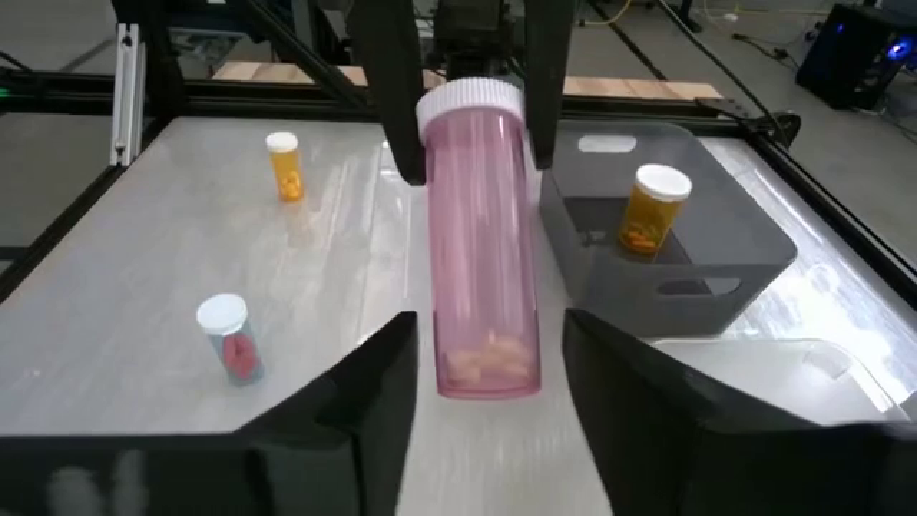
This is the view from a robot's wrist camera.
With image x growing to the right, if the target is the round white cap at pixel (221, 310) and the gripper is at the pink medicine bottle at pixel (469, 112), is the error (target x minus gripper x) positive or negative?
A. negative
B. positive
A
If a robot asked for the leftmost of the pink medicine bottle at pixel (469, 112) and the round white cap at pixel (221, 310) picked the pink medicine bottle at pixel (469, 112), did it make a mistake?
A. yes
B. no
A
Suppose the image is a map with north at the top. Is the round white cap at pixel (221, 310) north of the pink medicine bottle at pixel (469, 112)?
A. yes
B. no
B
